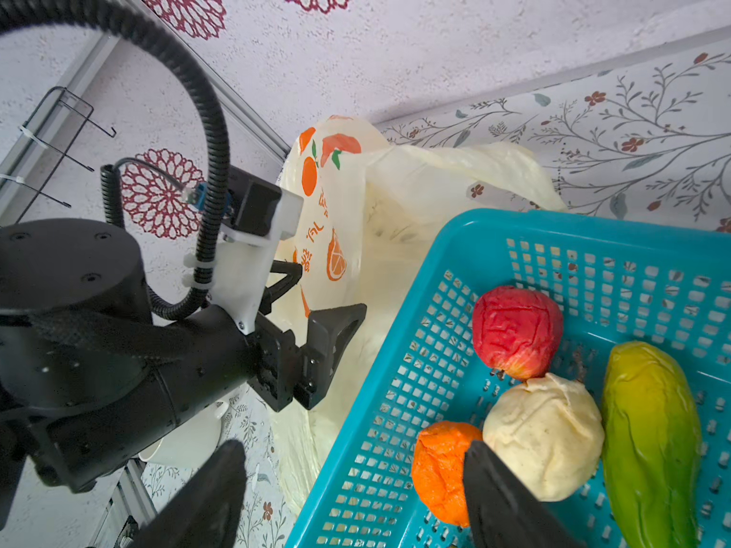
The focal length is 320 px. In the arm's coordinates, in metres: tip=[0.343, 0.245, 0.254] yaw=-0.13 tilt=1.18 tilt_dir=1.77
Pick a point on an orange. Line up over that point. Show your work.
Orange: at (445, 440)
Going straight down, the gripper lands at: (536, 489)
Offset right in the image ≈ -0.046 m
Offset up in the image ≈ 0.030 m
Image right, in the arm's axes = (cos(yaw), sin(yaw)) = (cos(-0.13), sin(-0.13)) = (0.992, -0.130)
Image up, in the arm's axes = (-sin(yaw), cos(yaw)) = (0.130, 0.992)
Move = offset right × image right + offset up × image up = -0.046 × (0.992, -0.130) + 0.030 × (0.130, 0.992) = (-0.042, 0.036) m
Goal = tip + move = (0.343, 0.245) + (-0.042, 0.036) = (0.301, 0.281) m
Length of the move = √((-0.042)² + 0.036²) = 0.055 m
Lined up already (within 0.02 m)? 0.055 ≥ 0.02, so no
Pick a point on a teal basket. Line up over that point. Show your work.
Teal basket: at (705, 293)
Going straight down, the gripper lands at: (536, 489)
Offset right in the image ≈ 0.130 m
Offset up in the image ≈ 0.080 m
Image right, in the arm's axes = (cos(yaw), sin(yaw)) = (cos(-0.13), sin(-0.13)) = (0.992, -0.130)
Image up, in the arm's axes = (-sin(yaw), cos(yaw)) = (0.130, 0.992)
Move = offset right × image right + offset up × image up = 0.130 × (0.992, -0.130) + 0.080 × (0.130, 0.992) = (0.139, 0.062) m
Goal = tip + move = (0.343, 0.245) + (0.139, 0.062) = (0.482, 0.307) m
Length of the move = √(0.139² + 0.062²) = 0.152 m
Lined up already (within 0.02 m)? 0.152 ≥ 0.02, so no
